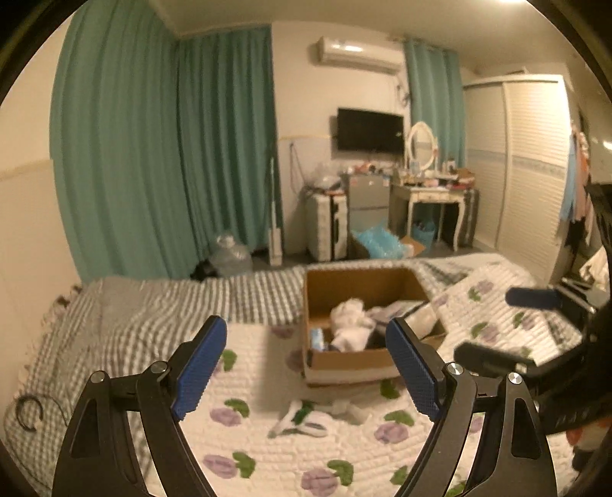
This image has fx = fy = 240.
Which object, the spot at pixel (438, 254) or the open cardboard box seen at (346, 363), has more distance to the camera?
spot at pixel (438, 254)
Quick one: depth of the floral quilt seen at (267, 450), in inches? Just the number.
8.7
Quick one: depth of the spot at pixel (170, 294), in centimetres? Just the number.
52.2
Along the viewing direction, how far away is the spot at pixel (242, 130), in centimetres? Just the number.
182.0
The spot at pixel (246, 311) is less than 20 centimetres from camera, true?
No
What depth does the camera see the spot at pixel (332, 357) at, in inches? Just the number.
10.2
